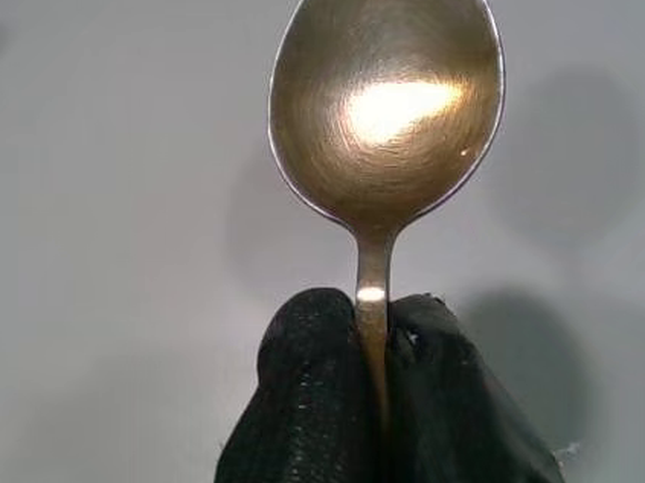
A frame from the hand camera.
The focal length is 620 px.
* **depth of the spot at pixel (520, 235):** 16.4 centimetres
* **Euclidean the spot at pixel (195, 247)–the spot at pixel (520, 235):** 9.4 centimetres
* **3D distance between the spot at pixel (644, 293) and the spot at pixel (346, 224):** 8.1 centimetres
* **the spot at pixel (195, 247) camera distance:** 19.0 centimetres
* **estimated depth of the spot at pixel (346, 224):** 11.4 centimetres
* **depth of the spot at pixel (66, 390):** 16.9 centimetres
